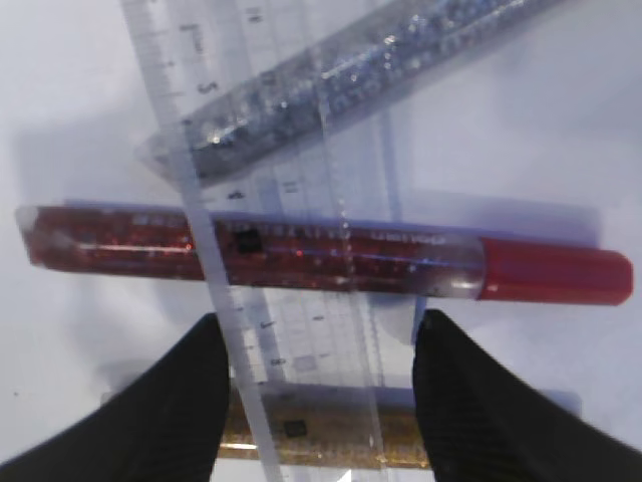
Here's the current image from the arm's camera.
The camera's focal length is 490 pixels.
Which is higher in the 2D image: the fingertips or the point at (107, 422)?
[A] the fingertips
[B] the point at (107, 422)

[A]

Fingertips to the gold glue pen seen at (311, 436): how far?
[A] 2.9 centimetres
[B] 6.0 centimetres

[A]

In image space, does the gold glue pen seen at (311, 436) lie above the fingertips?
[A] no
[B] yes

[A]

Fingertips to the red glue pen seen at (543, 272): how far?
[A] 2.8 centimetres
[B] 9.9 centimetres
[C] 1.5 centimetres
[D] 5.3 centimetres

[D]

